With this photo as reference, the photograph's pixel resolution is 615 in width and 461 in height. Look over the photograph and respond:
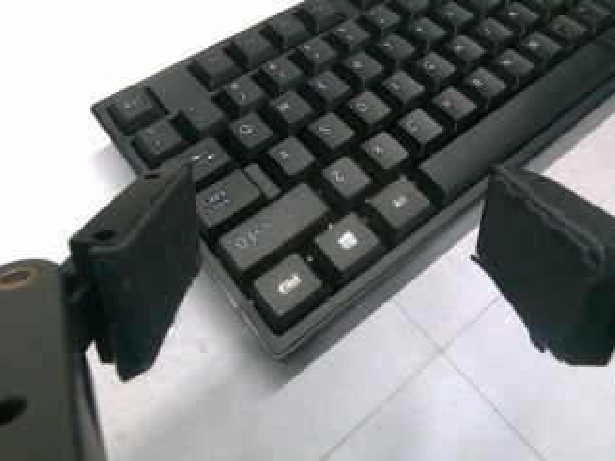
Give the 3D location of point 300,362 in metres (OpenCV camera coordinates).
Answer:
(-0.002, 0.042, 0.133)

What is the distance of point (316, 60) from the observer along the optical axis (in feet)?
0.569

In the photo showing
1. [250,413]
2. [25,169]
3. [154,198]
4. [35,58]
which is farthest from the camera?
[35,58]

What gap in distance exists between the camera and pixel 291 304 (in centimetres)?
12.5

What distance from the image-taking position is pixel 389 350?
0.134 m

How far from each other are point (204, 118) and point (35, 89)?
10.0cm

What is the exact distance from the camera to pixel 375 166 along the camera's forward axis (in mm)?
150

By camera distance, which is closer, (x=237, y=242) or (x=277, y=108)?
(x=237, y=242)

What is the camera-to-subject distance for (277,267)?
0.428 ft

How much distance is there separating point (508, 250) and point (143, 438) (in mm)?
113

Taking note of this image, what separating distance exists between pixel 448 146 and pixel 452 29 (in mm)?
68

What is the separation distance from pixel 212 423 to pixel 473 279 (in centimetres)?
9.9

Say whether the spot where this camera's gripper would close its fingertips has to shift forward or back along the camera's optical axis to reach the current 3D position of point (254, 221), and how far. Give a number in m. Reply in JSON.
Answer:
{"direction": "forward", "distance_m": 0.030}

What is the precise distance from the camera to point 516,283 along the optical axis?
0.091 m

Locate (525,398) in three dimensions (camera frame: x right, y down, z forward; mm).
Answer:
(67, 52, 127)

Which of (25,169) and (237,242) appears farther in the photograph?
(25,169)

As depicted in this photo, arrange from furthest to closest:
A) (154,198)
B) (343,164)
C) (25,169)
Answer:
(25,169) → (343,164) → (154,198)

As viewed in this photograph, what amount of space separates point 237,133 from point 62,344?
10.9cm

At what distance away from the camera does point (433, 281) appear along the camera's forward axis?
14.7 cm

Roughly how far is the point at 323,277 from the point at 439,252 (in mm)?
47

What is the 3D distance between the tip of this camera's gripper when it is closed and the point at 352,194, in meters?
0.037

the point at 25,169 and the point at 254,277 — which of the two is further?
the point at 25,169

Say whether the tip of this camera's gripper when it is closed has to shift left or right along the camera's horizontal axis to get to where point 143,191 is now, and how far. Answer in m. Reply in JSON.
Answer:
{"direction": "left", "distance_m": 0.042}

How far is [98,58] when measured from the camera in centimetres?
20.7

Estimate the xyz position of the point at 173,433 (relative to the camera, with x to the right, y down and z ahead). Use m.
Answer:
(-0.039, 0.060, 0.123)

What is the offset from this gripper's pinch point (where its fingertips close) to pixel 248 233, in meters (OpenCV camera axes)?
(-0.025, 0.006, 0.028)

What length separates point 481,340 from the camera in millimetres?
136
